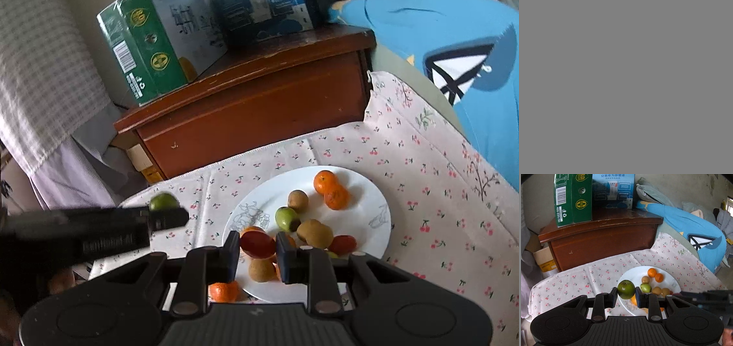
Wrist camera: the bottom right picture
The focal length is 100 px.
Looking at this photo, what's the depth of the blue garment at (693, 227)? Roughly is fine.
28 centimetres.
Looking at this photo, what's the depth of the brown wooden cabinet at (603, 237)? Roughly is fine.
34 centimetres.
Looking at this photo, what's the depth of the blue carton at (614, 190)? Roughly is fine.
42 centimetres.
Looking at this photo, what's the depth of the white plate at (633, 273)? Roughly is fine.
34 centimetres.
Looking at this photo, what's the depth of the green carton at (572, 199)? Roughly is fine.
20 centimetres.
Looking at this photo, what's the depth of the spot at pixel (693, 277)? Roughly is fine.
33 centimetres.
